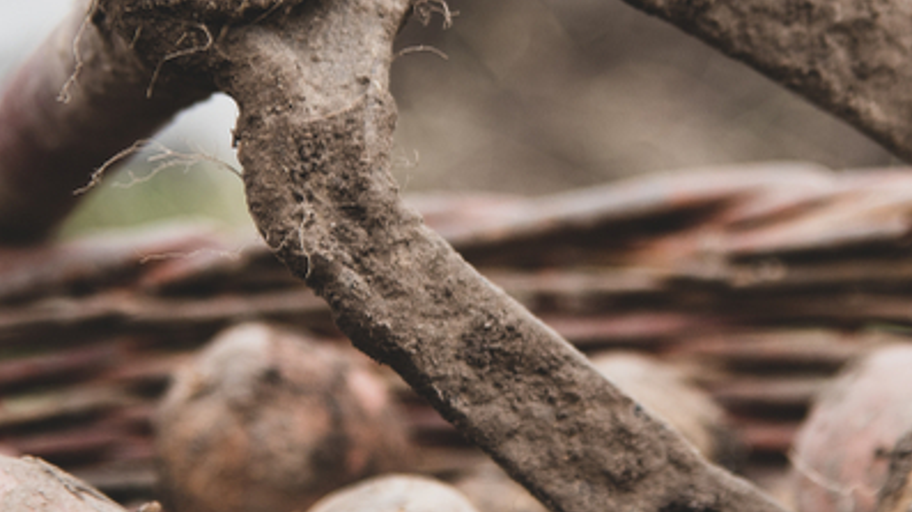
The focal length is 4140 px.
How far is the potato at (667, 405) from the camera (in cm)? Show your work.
Opposite edges: (594, 354), (730, 463)
True size: about 3.8 cm
Size in the image = sqrt((730 - 594)^2 + (463 - 354)^2) = 174 px
Distance = focal length * true size / size in the image = 4140 * 3.8 / 174 = 90.4 cm
